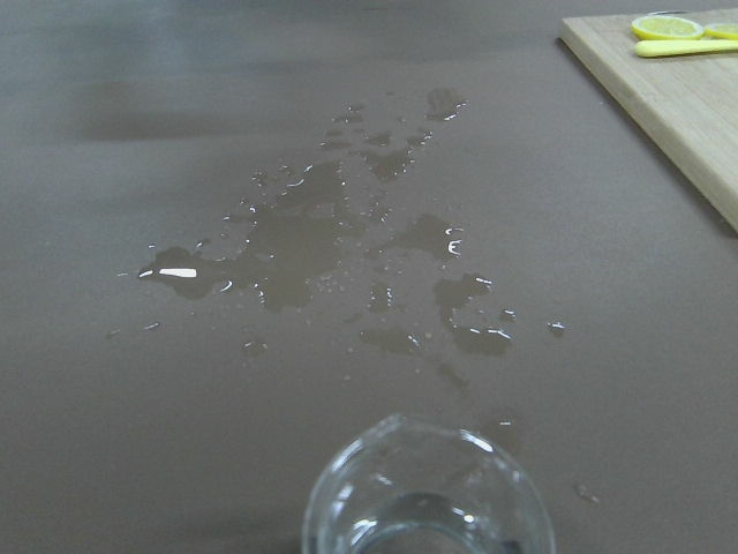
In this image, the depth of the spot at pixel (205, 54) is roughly 539 millimetres.
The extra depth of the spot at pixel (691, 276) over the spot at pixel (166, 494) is 75 millimetres.
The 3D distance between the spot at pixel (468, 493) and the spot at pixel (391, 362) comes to 98 millimetres.
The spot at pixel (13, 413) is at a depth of 228 millimetres.
